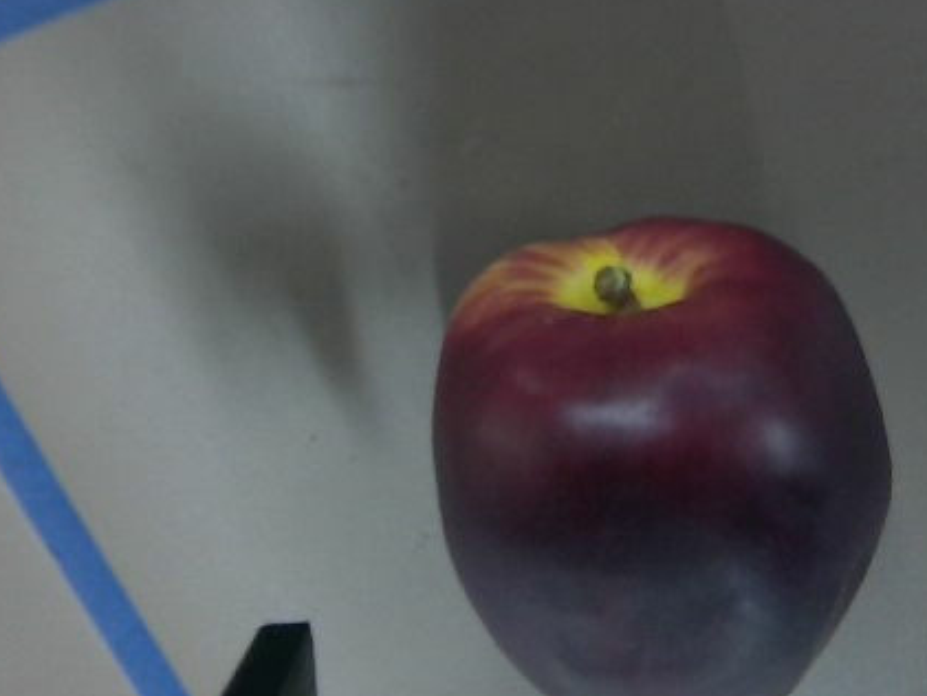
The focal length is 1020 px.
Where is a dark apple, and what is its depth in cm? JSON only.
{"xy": [659, 441], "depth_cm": 15.4}
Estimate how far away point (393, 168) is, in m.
0.171
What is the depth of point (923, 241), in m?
0.185
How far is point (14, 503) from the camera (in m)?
0.189
